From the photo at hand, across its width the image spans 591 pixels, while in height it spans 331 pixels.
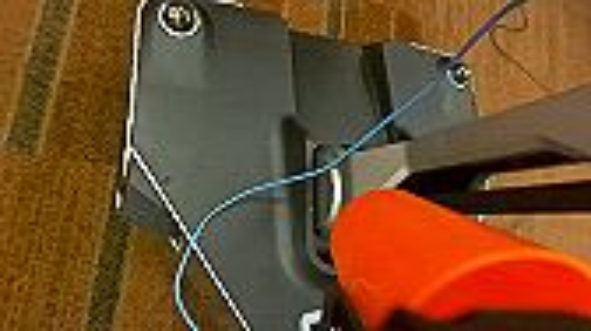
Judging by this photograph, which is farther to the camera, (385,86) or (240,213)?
(385,86)

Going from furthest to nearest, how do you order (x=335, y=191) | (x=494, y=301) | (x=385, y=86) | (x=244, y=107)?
1. (x=385, y=86)
2. (x=244, y=107)
3. (x=335, y=191)
4. (x=494, y=301)

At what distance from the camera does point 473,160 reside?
0.244m

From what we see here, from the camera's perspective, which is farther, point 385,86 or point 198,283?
point 385,86

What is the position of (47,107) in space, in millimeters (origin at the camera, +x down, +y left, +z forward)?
(-112, 474, 610)

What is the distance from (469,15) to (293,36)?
0.893 meters

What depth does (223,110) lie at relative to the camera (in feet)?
1.470

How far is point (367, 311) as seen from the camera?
0.117 meters

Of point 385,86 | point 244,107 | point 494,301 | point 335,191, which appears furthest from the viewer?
point 385,86

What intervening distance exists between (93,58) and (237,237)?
0.517 metres

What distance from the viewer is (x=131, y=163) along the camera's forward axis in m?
0.394

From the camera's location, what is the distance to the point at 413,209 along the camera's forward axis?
0.153 m

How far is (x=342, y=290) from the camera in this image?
0.460ft

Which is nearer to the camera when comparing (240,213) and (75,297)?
(240,213)

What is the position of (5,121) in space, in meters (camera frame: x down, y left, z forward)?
(-0.081, 0.532, 0.584)

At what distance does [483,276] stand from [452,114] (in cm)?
54.0

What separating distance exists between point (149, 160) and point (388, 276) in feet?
1.181

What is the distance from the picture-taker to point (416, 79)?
1.967ft

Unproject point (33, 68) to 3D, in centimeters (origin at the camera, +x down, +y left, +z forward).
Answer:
(-18.6, 50.1, 60.9)

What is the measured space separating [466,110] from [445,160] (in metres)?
0.432

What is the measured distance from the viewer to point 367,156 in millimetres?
361

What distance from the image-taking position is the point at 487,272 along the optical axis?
0.463 ft

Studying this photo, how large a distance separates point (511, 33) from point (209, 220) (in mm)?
1367
